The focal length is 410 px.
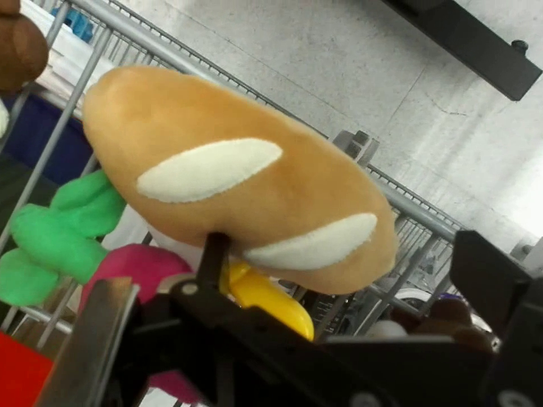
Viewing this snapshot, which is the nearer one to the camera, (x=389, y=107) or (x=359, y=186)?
(x=359, y=186)

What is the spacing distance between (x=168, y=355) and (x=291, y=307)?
0.303ft

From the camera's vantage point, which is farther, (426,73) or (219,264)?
(426,73)

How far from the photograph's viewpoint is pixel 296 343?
87 millimetres

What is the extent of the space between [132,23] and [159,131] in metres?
0.068

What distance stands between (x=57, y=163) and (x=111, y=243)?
0.441 meters

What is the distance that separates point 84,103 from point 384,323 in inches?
6.52

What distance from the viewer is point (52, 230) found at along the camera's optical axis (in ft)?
0.597

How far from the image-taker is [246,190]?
0.141 m

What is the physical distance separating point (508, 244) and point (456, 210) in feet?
0.520

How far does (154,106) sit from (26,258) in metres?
0.106

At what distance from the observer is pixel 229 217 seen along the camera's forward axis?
14.5 centimetres

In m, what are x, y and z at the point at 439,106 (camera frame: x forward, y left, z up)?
(0.916, -0.368, 0.213)

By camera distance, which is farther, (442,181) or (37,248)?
(442,181)

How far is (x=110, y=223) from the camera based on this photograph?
19.1 centimetres

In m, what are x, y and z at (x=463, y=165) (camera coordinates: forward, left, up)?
(0.952, -0.438, 0.086)

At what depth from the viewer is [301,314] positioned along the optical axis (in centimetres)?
20.0

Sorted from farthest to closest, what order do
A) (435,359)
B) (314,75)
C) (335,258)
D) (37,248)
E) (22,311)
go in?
(314,75) → (22,311) → (37,248) → (335,258) → (435,359)

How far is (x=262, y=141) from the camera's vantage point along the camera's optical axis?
0.473ft

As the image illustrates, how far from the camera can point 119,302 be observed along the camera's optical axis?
0.105m

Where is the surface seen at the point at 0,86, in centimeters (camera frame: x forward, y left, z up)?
(16.9, 11.1, 4.8)

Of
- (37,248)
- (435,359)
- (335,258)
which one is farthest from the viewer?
(37,248)

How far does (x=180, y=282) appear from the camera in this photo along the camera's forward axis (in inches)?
4.54
